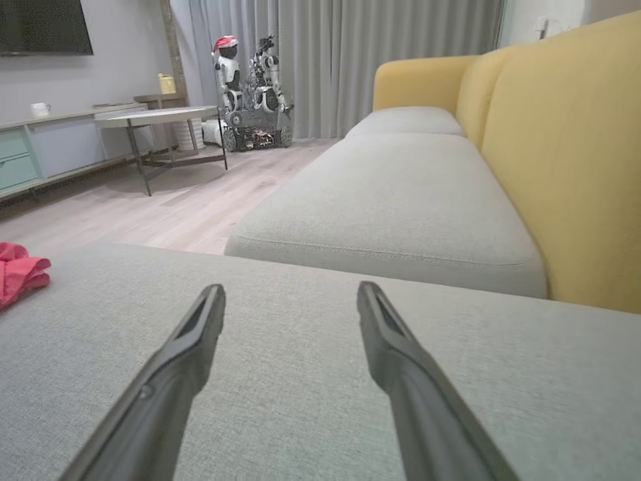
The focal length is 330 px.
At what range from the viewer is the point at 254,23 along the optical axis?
11.614 feet

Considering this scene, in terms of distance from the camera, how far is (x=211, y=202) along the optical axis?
1.873 m

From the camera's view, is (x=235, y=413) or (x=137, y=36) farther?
(x=137, y=36)

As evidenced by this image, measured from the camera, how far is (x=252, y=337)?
29.3 cm

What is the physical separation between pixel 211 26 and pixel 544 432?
14.547 feet

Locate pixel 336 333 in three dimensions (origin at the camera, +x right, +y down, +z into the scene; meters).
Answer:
(0.015, 0.085, 0.297)

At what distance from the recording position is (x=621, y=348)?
0.290 metres

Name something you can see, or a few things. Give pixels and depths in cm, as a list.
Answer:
- yellow backrest [592,168]: 48.9 cm

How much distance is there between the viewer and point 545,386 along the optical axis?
246 mm

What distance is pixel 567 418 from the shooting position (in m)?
0.221

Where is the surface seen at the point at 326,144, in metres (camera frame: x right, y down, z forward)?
(0.054, -0.969, 3.457)

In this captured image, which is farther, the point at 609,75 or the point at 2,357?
the point at 609,75

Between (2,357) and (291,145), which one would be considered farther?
(291,145)

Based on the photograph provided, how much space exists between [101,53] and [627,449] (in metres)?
3.525

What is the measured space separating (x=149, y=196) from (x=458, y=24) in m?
3.040

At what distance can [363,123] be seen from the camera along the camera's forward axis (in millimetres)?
2038

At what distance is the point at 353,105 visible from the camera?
3640 millimetres

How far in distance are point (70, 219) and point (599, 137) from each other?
2.137m
